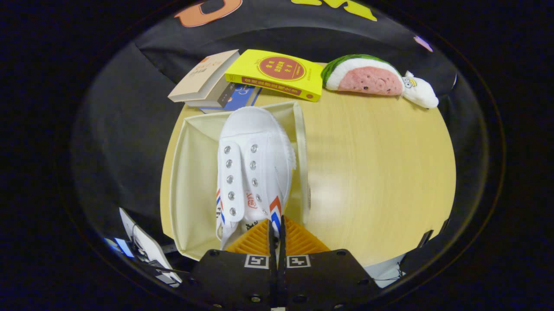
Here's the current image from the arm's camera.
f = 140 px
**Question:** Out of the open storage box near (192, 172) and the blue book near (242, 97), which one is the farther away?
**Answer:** The blue book.

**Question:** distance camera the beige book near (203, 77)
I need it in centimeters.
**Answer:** Roughly 28.7 cm.

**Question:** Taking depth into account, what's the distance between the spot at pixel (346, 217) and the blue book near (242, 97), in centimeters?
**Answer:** Roughly 42.7 cm.

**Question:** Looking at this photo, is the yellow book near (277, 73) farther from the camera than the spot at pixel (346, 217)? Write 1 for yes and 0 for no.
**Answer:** 1

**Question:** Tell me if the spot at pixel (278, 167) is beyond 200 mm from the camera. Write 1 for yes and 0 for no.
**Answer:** 0

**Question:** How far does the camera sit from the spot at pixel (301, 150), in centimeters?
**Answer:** Roughly 14.5 cm.

